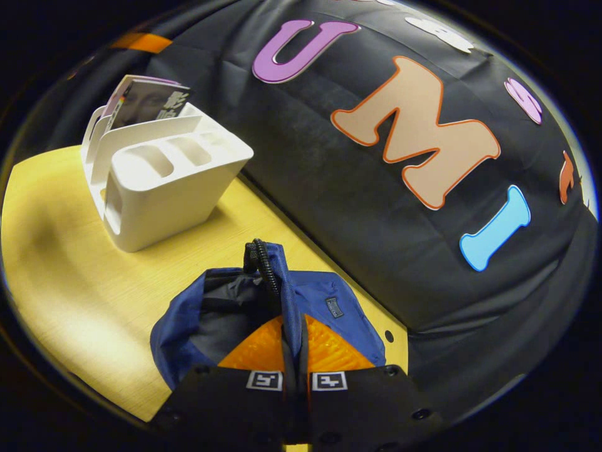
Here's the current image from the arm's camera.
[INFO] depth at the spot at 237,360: 74 millimetres
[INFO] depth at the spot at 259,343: 92 millimetres
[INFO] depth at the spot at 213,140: 322 millimetres
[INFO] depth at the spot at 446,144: 331 millimetres
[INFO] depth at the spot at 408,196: 437 millimetres
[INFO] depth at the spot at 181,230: 332 millimetres
